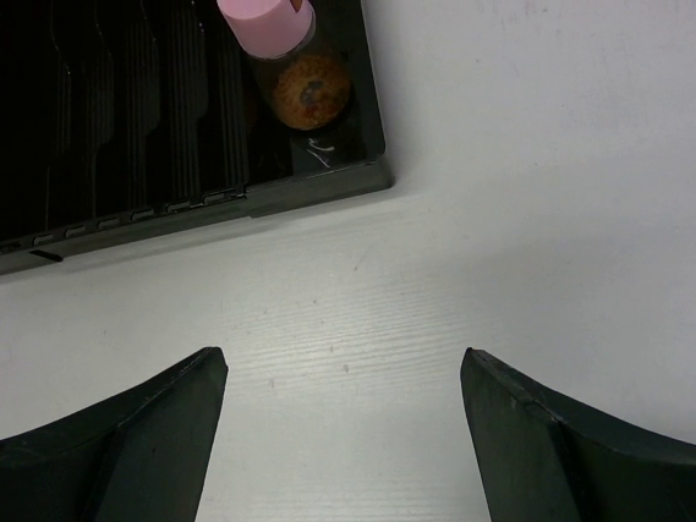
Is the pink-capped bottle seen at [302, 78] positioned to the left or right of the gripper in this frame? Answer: left
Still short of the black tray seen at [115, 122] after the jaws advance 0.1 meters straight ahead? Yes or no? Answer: yes
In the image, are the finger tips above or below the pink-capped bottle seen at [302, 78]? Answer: below
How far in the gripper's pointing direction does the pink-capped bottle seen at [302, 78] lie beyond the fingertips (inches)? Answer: 9.0
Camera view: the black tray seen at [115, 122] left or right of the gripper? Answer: left
